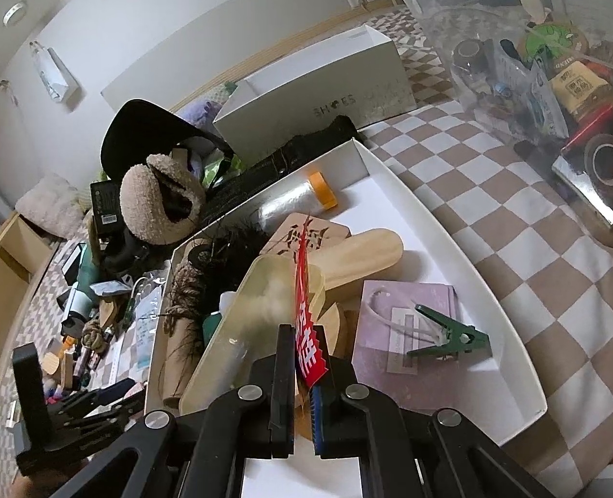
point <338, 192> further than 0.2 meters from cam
yep
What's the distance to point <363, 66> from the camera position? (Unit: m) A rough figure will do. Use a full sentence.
In this image, the depth of point <363, 66> is roughly 0.36 meters.
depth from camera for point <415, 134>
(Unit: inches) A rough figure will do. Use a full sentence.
The depth of point <415, 134> is 14 inches.
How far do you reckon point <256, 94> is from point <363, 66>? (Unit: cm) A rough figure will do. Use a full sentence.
Measured in 3D, the distance from point <256, 94> to point <363, 66> is 34 centimeters.
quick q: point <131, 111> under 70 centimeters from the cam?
yep
